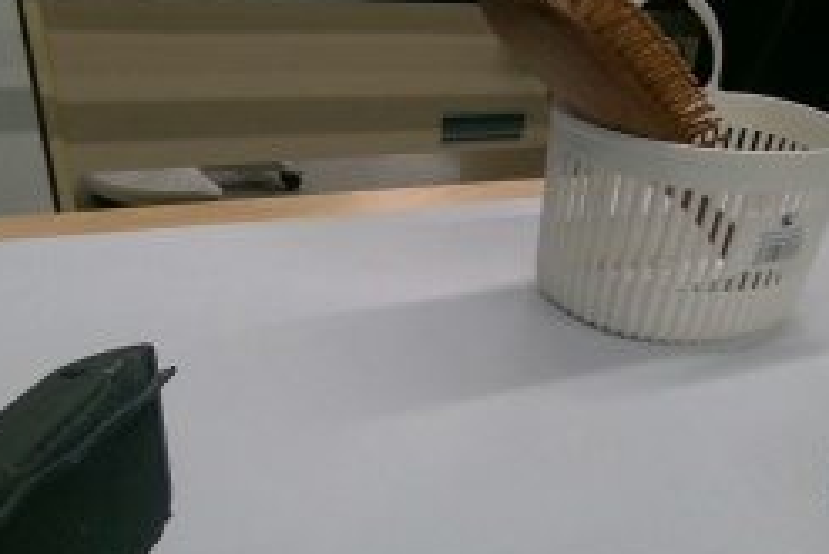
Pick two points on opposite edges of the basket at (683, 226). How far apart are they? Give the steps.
Physical size ≈ 14.2 cm
Edge pixels: (553, 121), (822, 233)
Size in the image = sqrt((822 - 553)^2 + (233 - 121)^2) = 291 px
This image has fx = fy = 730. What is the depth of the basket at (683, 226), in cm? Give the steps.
Depth = focal length * physical size / size in the image = 730 * 14.2 / 291 = 35.6 cm
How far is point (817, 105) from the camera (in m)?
1.508
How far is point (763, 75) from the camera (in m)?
1.445
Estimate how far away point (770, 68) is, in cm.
144.1
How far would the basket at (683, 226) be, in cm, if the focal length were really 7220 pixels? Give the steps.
Depth = focal length * physical size / size in the image = 7220 * 14.2 / 291 = 352.3 cm
